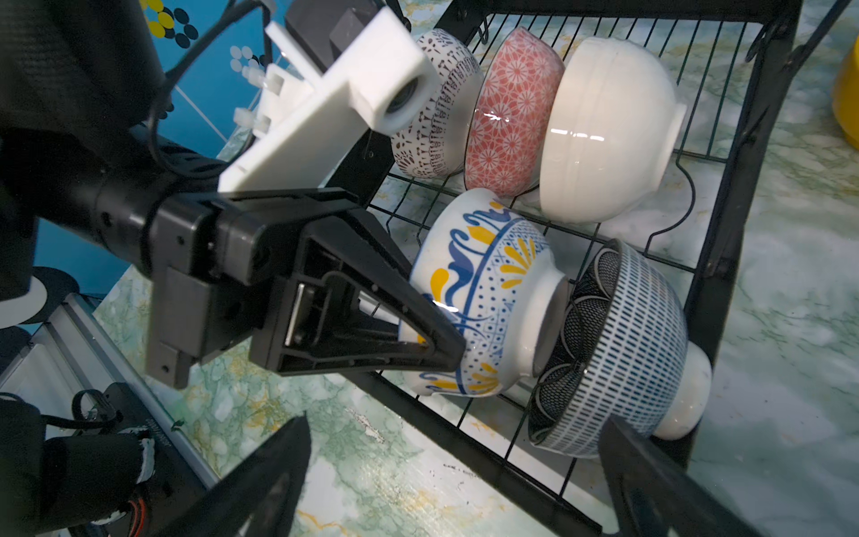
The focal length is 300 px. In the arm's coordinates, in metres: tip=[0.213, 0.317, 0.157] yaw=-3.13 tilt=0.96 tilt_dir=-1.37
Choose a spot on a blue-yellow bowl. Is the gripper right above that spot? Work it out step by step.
Blue-yellow bowl: pixel (493, 287)
Going straight down, the gripper lands at: (497, 429)
Error right in the picture ≈ 0.016 m
Error up in the picture ≈ 0.056 m
Picture right, in the arm's axes = (cos(yaw), sin(yaw)) = (cos(-3.13), sin(-3.13)) = (-1.000, -0.012)
Picture up, in the arm's axes = (-sin(yaw), cos(yaw)) = (0.012, -1.000)
Move = error right × picture right + error up × picture up = 0.016 × (-1.000, -0.012) + 0.056 × (0.012, -1.000) = (-0.015, -0.056) m
Target = tip + move = (0.213, 0.317) + (-0.015, -0.056) = (0.198, 0.261) m
Length of the move = √((-0.015)² + (-0.056)²) = 0.058 m
Lined up (within 0.02 m)? 0.058 ≥ 0.02, so no
